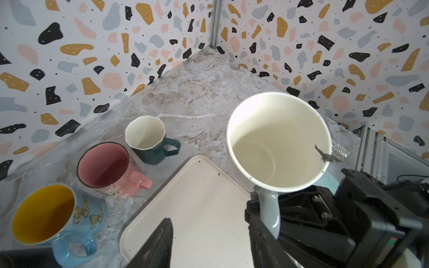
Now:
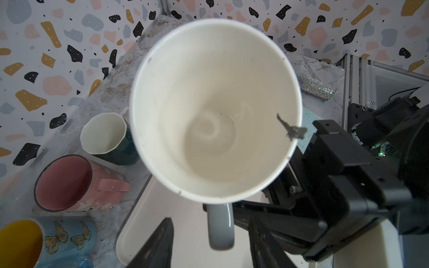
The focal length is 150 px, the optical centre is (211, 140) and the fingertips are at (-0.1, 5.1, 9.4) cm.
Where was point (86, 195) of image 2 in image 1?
[118, 181]
